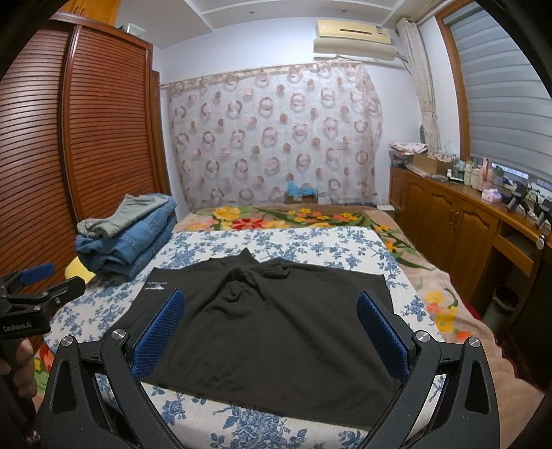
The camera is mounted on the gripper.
Relative to the camera, point (115,234) sits at a depth of 34.6 centimeters.
For point (431,224) versus point (121,256), closer to the camera is point (121,256).
The distance between the lens and point (145,116) is 107.8 centimeters.
Point (235,164) sits 213.7 centimeters from the camera.
